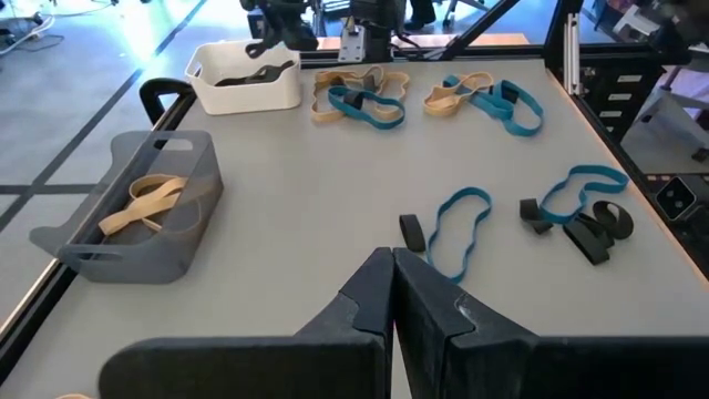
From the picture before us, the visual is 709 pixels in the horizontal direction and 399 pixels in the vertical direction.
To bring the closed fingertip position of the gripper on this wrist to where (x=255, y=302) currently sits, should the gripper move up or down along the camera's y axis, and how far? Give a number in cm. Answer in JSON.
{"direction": "down", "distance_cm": 8.7}

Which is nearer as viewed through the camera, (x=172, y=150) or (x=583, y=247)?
(x=583, y=247)

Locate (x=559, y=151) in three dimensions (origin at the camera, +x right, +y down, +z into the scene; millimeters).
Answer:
(306, -79, 540)

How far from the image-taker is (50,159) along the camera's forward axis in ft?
6.530

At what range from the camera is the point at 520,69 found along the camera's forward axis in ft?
2.388

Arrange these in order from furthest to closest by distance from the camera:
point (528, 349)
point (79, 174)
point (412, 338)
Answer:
point (79, 174), point (412, 338), point (528, 349)

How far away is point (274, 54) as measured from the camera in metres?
0.710

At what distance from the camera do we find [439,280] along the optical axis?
0.081 m

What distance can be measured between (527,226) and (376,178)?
0.680ft

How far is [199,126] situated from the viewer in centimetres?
62.7

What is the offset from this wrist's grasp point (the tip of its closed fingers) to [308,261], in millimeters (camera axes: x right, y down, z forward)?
(-68, 48, 310)

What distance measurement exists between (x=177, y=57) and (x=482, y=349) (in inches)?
134.21

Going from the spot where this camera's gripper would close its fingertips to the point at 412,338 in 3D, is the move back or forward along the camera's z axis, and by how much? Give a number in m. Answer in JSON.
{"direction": "back", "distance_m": 0.028}

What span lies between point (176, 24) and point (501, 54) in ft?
11.731

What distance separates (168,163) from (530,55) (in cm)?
72.7

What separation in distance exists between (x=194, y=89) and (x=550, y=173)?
58.7 centimetres

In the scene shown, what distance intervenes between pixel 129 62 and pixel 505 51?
3.098m

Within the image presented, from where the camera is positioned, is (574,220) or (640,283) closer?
(640,283)

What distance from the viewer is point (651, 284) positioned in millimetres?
379

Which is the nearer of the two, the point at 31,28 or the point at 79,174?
the point at 79,174

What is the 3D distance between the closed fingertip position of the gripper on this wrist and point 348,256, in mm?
315

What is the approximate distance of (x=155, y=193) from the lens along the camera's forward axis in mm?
472

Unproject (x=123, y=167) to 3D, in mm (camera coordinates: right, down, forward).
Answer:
(-311, -47, 472)

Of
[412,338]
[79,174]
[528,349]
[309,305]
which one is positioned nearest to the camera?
[528,349]

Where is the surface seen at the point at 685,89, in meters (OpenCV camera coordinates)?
(1.736, -0.604, 1.884)

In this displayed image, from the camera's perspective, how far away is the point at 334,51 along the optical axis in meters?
0.792

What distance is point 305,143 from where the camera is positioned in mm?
581
